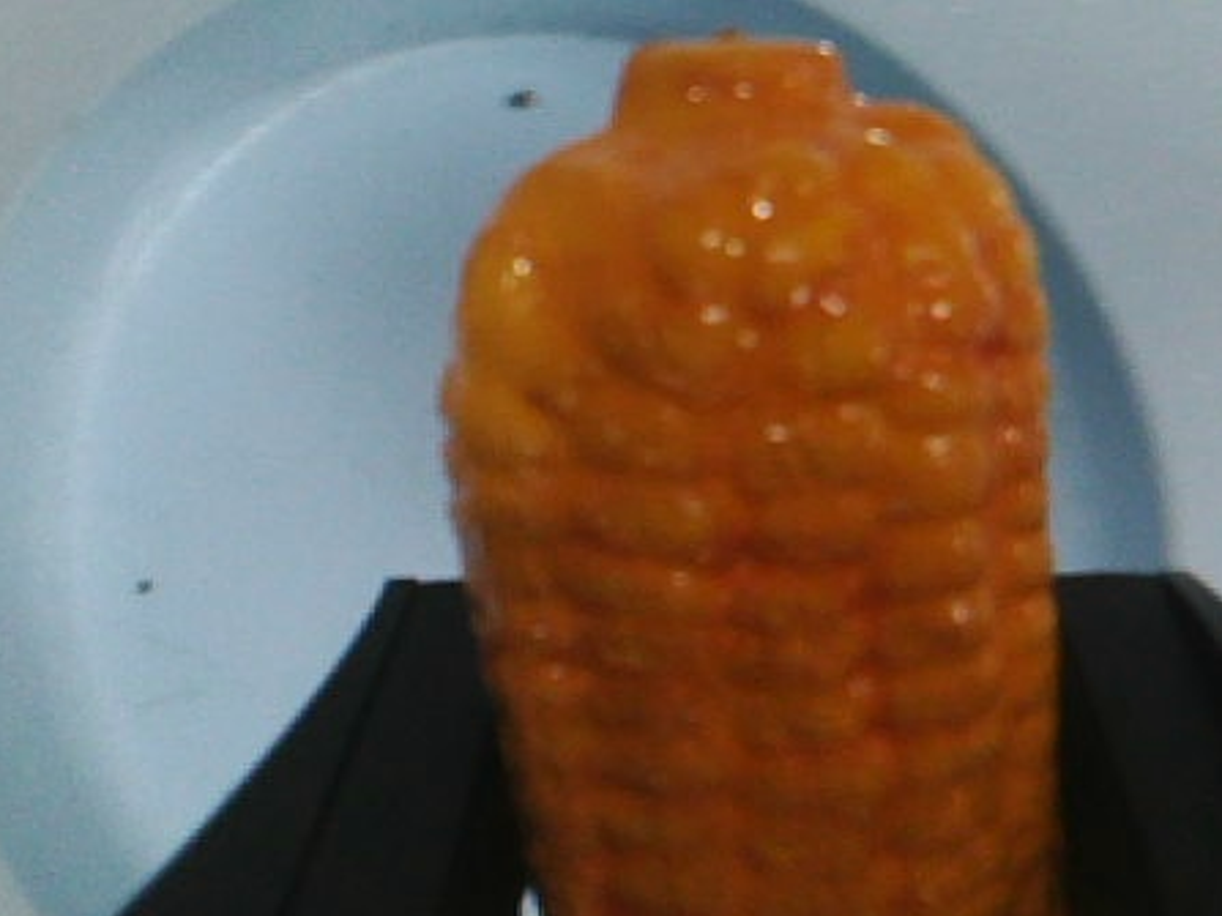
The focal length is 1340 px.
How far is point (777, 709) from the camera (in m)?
0.09
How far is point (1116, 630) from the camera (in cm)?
10.4
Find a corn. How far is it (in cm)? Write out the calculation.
Position in the image: (742, 389)
Edge pixels: (461, 531), (1043, 515)
Apparent size = √((1043 − 461)² + (531 − 515)²) = 582 px
Real size ≈ 4.0 cm
Distance from the camera = focal length × real size ÷ apparent size = 1340 × 4.0 ÷ 582 = 9.2 cm
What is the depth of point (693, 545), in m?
0.09
